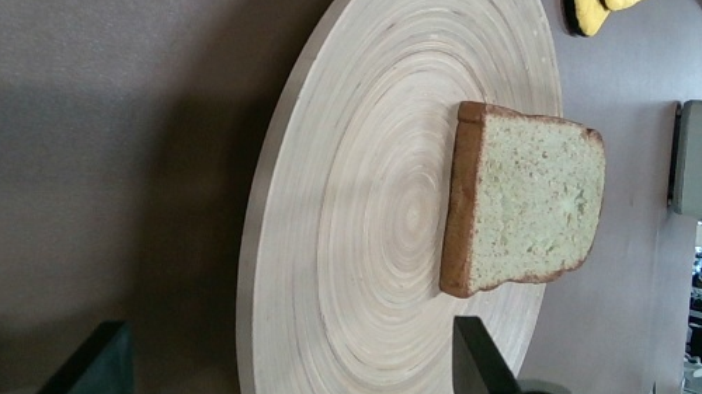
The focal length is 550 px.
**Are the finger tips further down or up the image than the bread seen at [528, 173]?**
down

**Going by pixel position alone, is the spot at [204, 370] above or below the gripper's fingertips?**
below

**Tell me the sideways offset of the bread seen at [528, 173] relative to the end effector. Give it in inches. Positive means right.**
+5.4

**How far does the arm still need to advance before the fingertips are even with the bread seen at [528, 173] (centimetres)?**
18.5

